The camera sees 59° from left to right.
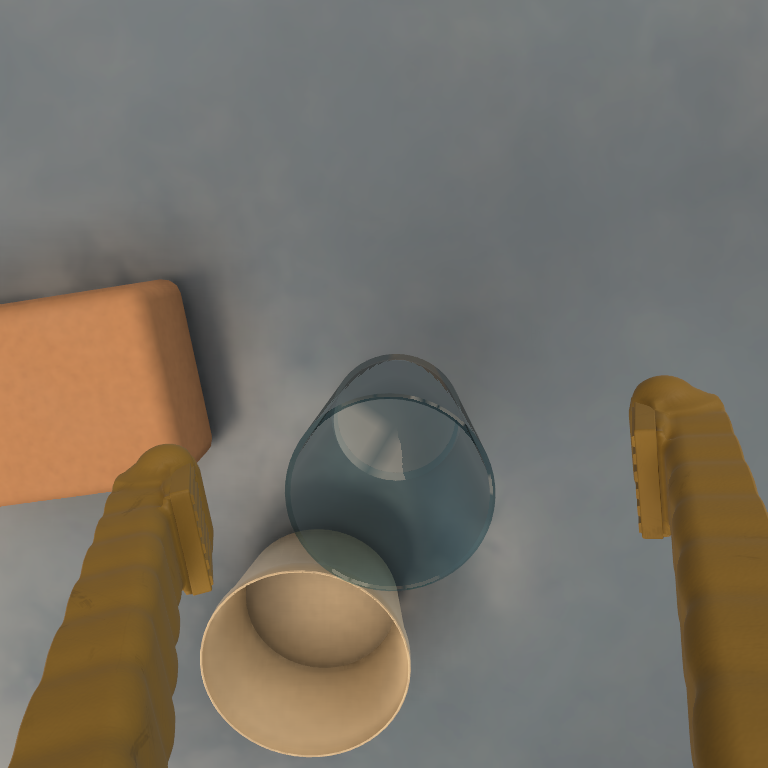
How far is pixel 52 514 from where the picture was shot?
36.9 cm

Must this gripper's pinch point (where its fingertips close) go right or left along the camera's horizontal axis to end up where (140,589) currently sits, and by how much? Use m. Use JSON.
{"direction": "left", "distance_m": 0.062}

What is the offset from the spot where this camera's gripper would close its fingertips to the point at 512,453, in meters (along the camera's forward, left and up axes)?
(0.119, -0.056, -0.008)

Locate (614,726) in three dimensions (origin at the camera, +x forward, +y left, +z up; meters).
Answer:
(0.384, -0.130, -0.193)

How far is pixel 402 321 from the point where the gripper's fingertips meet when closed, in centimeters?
12.1

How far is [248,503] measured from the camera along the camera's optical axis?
0.36m

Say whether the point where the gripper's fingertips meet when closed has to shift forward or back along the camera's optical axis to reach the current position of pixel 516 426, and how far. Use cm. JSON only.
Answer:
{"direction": "forward", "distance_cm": 11.5}

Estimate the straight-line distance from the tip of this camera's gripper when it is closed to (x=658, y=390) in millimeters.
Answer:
81

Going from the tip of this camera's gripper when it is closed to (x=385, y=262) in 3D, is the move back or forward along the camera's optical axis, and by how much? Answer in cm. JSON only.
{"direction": "forward", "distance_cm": 9.9}

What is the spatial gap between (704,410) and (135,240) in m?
0.27

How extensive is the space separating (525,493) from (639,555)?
0.07 meters

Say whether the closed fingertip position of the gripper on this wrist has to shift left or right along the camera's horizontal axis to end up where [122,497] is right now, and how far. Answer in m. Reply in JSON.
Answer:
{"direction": "left", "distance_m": 0.088}

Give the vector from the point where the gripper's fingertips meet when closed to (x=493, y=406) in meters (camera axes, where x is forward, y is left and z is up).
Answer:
(0.113, -0.045, 0.017)

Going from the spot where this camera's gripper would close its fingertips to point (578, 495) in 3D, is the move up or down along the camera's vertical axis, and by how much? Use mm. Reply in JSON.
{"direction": "down", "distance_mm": 30}

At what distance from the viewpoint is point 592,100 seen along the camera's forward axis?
0.31 m

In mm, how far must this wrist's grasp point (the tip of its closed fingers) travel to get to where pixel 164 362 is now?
132

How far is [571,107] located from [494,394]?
139 millimetres

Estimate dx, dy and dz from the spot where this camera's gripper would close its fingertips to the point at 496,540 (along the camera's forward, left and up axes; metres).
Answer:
(0.130, -0.049, -0.055)

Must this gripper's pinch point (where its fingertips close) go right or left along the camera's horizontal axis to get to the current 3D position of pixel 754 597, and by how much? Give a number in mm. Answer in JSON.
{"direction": "right", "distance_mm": 48}

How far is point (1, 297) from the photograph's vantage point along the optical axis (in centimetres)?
34.3
